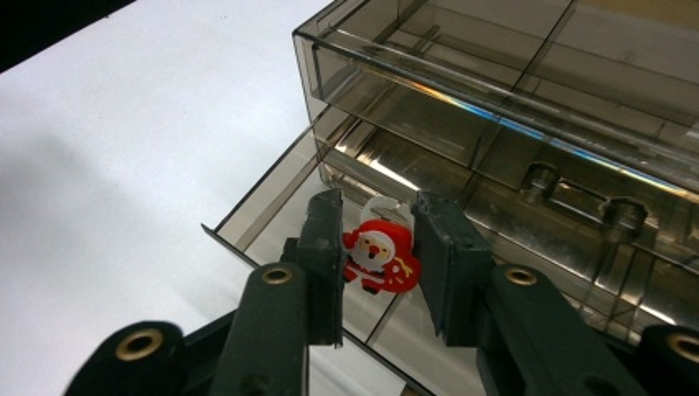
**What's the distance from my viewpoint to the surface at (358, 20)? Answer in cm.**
15.0 cm

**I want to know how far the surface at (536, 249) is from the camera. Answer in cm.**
18.9 cm

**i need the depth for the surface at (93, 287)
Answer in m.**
0.197 m

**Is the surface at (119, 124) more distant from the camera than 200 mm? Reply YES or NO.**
YES

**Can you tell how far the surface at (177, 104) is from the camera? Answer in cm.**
27.5 cm

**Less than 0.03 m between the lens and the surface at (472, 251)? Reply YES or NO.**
NO

